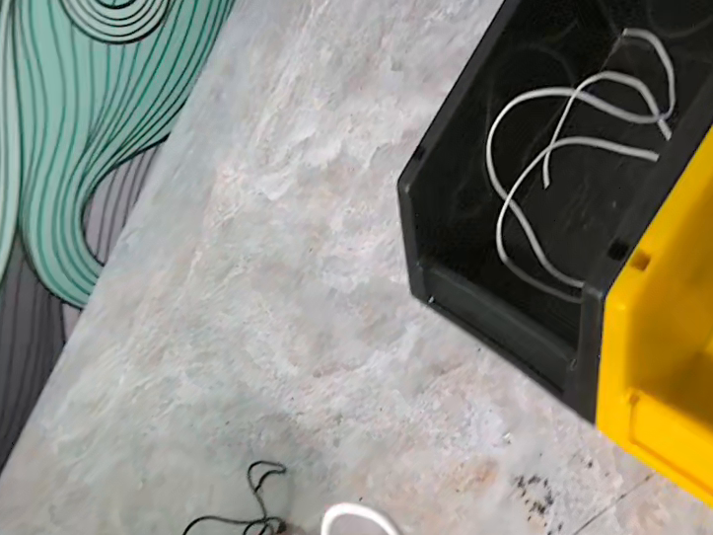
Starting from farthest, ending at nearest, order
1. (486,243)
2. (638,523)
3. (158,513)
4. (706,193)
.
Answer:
(158,513)
(486,243)
(638,523)
(706,193)

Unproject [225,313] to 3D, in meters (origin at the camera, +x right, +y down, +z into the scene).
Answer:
(-0.092, 0.032, 0.495)

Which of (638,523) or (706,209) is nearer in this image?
(706,209)

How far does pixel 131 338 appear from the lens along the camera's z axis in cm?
56.6

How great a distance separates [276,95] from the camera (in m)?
0.551

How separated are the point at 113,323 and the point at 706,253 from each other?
1.612 ft

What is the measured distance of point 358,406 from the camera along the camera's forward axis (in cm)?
38.4

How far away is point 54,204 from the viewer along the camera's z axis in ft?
2.162

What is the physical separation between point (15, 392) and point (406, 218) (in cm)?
52.5

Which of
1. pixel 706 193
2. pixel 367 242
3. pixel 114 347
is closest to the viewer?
pixel 706 193

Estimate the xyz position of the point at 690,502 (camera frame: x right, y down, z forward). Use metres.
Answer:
(0.136, 0.089, 0.255)

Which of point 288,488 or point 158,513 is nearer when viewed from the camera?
point 288,488

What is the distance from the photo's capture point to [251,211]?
51.8 cm

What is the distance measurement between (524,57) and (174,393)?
33.5cm

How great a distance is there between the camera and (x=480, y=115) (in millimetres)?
316

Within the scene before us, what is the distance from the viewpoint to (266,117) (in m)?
0.549

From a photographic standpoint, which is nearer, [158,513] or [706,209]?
[706,209]

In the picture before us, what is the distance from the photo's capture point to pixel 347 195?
1.487ft

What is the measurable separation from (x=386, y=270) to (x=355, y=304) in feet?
0.091

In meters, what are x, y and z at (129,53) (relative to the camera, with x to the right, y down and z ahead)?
(-0.213, -0.190, 0.667)

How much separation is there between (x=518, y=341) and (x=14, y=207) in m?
0.523

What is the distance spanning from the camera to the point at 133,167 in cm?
69.5

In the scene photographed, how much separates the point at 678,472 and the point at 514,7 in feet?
0.653
